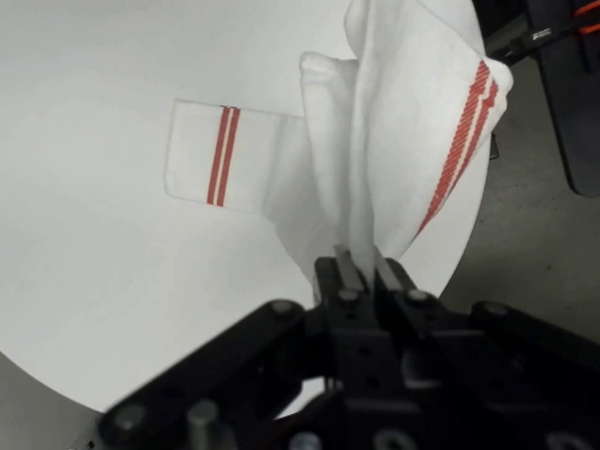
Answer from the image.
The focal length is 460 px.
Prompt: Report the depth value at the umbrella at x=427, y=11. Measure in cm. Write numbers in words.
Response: Umbrella not found.

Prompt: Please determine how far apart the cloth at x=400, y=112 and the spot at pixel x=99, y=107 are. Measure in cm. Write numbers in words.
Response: Fifty-nine centimetres.

